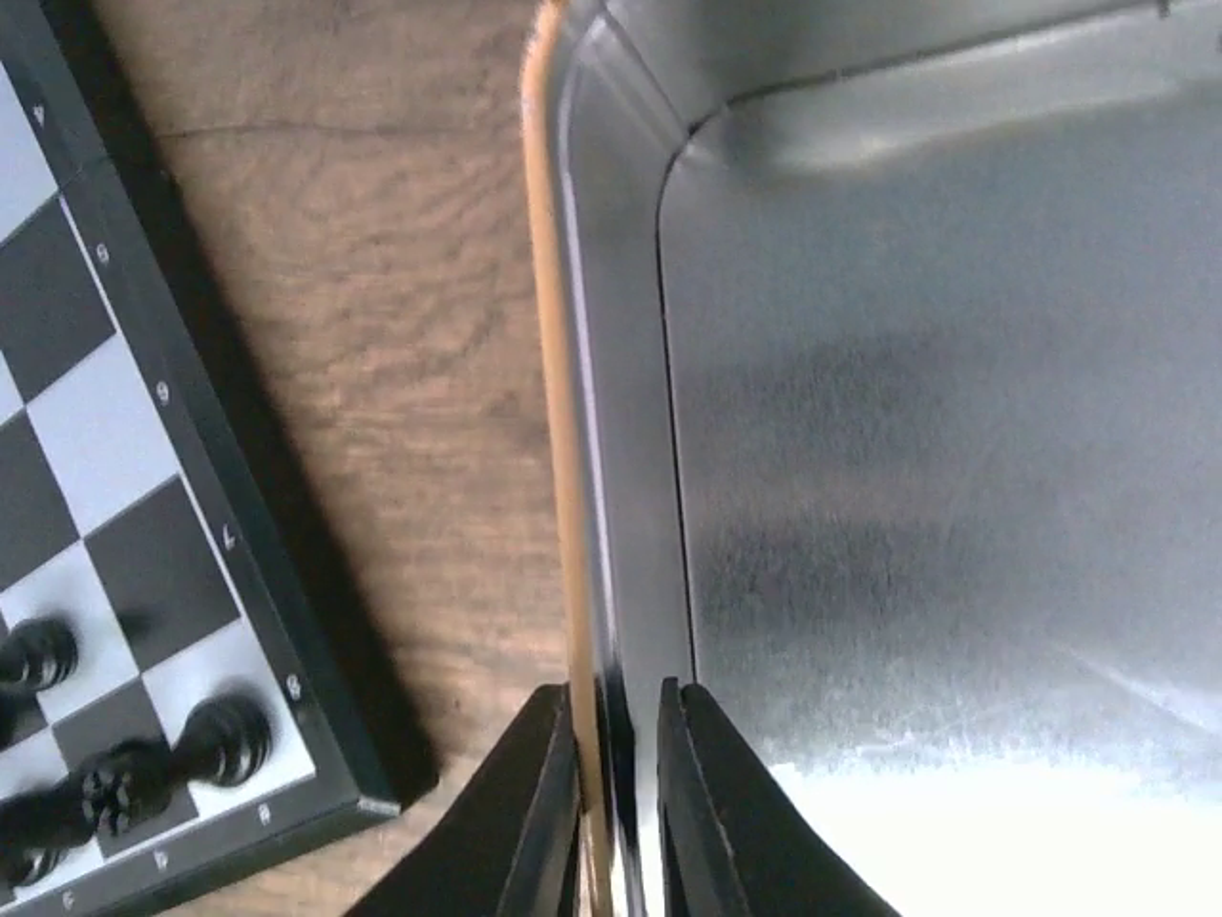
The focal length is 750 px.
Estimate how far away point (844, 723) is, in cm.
12.3
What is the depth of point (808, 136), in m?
0.119
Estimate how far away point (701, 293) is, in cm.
12.6
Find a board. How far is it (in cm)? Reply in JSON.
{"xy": [138, 533], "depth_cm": 15.2}
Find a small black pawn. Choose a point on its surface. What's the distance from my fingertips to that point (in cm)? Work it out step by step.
Where the fingertips would meet: pixel (619, 727), depth ≈ 9.5 cm
Small black pawn: pixel (41, 658), depth ≈ 15.5 cm
Ahead = object depth - fingertip depth = 15.5 - 9.5 = 6.0 cm
Right of the fingertips ≈ -12.0 cm
Down from the fingertips ≈ 0.7 cm
Straight-line distance = √(ahead² + right² + down²) = √(6.0² + (-12.0)² + 0.7²) = 13.4 cm
